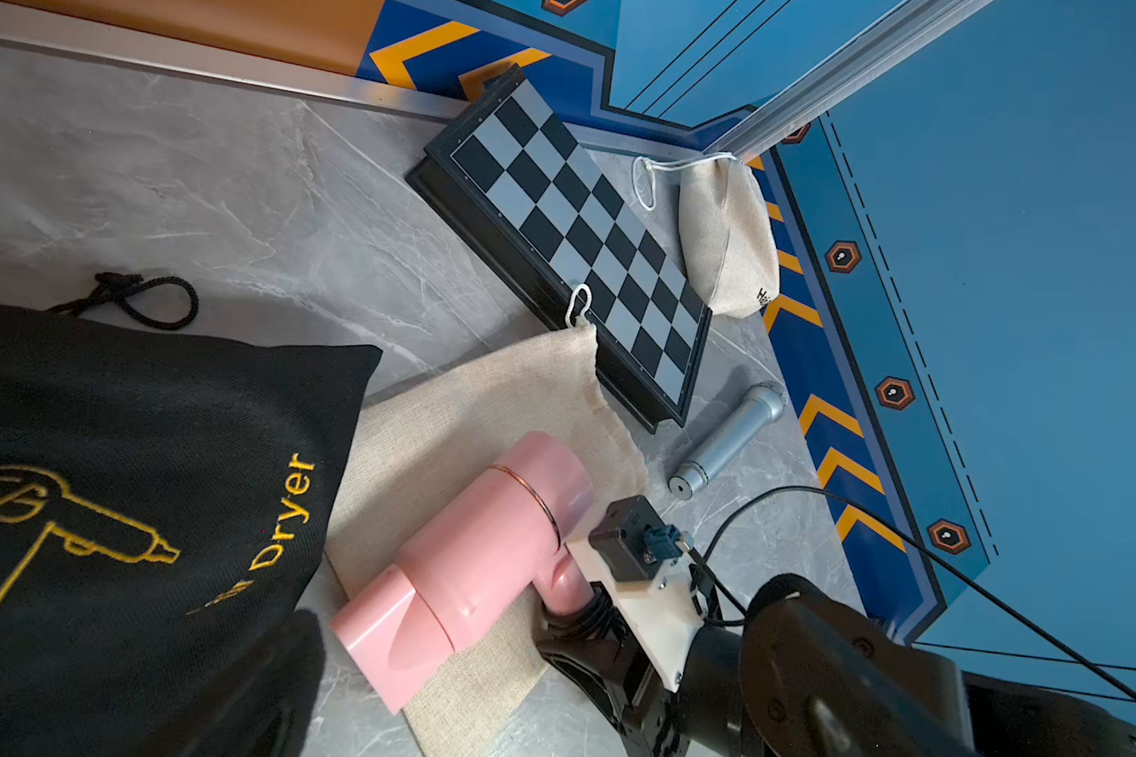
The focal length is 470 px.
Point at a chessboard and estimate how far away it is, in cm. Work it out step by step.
Pixel: (521, 192)
Edges: (457, 118), (697, 369)
Apparent span = sqrt((697 - 457)^2 + (369 - 118)^2) = 347 px
True span ≈ 31.4 cm
Distance = focal length * true span / apparent span = 470 * 31.4 / 347 = 42.5 cm
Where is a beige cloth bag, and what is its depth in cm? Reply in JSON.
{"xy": [429, 438], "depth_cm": 32.2}
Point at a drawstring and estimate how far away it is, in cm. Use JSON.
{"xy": [642, 166], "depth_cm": 59.1}
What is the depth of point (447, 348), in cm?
35.1
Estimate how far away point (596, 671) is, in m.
0.275
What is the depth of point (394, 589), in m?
0.236
